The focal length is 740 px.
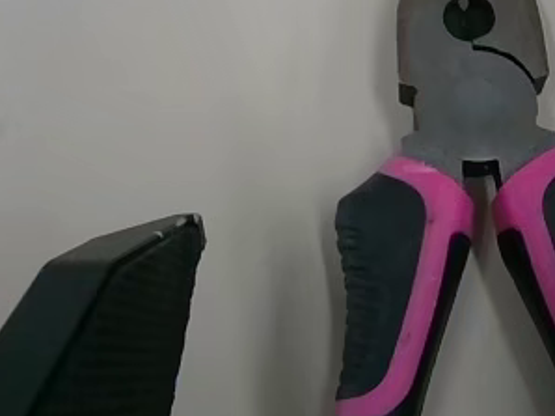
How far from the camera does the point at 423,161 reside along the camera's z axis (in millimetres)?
127

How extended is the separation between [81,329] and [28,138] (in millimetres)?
97

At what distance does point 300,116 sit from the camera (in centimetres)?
14.6

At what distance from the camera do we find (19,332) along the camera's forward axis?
7.0 centimetres

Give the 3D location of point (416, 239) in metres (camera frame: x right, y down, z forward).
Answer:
(0.022, 0.005, 0.117)

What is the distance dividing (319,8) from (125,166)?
5.1cm

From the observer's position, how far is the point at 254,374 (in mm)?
130

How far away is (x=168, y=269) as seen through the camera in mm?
90

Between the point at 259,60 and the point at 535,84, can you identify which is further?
the point at 259,60

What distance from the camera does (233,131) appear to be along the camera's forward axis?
148 mm

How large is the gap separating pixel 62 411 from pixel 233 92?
95mm

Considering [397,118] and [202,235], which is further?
[397,118]

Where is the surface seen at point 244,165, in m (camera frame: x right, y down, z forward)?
(-0.006, -0.008, 0.145)

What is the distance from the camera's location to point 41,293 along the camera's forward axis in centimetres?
7.4

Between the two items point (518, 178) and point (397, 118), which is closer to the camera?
point (518, 178)

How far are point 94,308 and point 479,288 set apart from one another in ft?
0.254

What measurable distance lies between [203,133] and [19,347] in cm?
8.6

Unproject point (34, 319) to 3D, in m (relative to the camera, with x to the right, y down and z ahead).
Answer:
(-0.022, 0.010, 0.071)

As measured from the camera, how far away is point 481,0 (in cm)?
13.4

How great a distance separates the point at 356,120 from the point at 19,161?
0.068 metres

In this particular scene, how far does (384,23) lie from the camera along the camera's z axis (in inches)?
5.86
